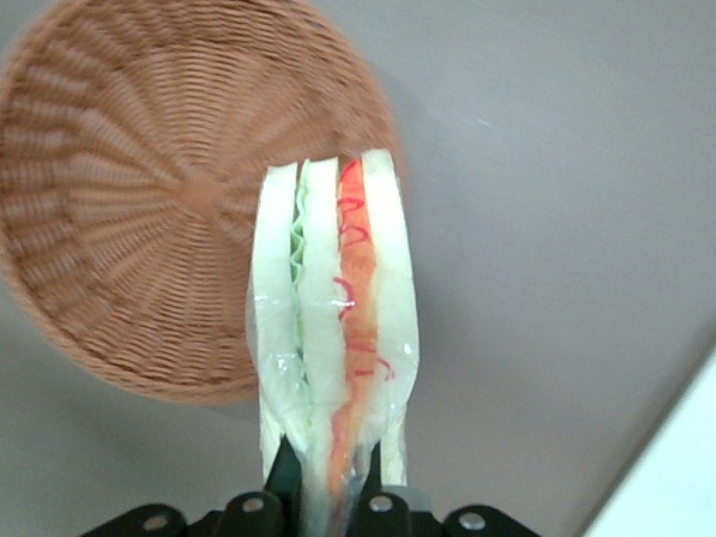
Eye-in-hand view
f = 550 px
Locate the sandwich and estimate the distance from the camera (m). If something is missing from the image, reply "null".

(331,320), 0.15 m

What depth would a depth sensor at the camera report for the basket at pixel (131,195)? No need to be exact. If something is missing from the image, reply "null".

Approximately 0.42 m

From the camera, how far is point (276,113)? No need to be exact.

Approximately 0.40 m

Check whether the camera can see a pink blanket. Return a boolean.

False

